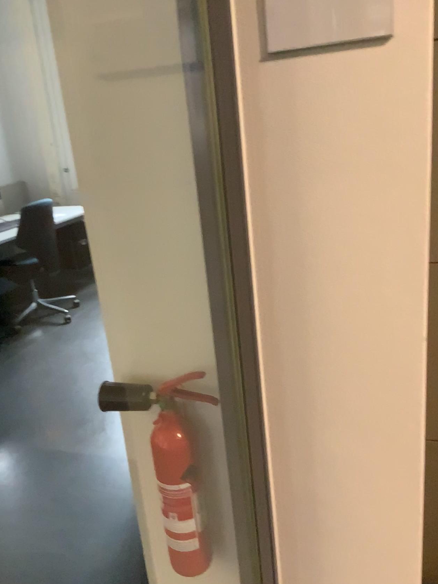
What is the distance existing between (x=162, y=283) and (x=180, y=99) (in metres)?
0.38

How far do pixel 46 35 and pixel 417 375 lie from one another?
5.81 feet

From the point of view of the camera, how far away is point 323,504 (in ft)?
4.23

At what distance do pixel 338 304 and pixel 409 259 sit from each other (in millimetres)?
162

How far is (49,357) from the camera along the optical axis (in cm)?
254

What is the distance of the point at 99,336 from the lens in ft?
7.93

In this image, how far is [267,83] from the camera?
3.36 feet

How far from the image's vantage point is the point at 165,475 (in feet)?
4.29

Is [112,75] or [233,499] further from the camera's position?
[233,499]

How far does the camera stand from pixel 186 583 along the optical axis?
59.7 inches

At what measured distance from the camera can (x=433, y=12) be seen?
141 centimetres

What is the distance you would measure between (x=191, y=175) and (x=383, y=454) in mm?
711

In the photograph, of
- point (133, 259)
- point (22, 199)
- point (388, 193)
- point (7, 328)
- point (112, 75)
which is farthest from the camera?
point (7, 328)

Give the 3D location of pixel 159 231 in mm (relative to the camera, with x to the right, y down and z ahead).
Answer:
(-125, -129, 1187)

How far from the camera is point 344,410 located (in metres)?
1.19

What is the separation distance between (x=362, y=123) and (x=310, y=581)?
107 cm

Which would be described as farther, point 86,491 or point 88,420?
point 88,420

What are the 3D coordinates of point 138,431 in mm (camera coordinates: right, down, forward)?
(-196, 340, 1371)

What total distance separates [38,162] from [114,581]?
1.57 metres

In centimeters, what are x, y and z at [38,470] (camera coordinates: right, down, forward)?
(-82, 81, 256)

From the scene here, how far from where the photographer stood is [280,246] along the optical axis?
1118 millimetres

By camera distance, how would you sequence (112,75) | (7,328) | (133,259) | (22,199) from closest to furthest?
(112,75) < (133,259) < (22,199) < (7,328)

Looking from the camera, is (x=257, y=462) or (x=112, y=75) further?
(x=257, y=462)
